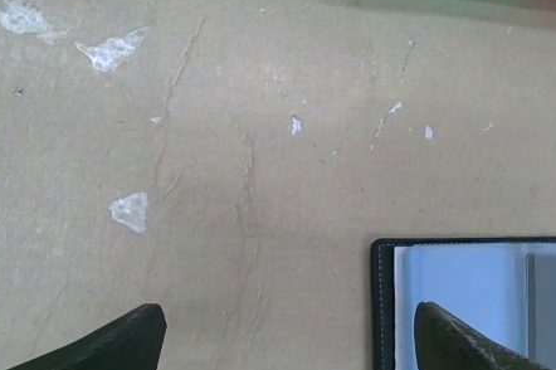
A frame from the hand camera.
In which direction and by how much should the end effector translate sideways to align with the card holder at (552, 303) in mm?
Right 136 mm
How much does the wrist need to advance for the fingertips to be even with the card holder at (552, 303) in mm?
65 mm
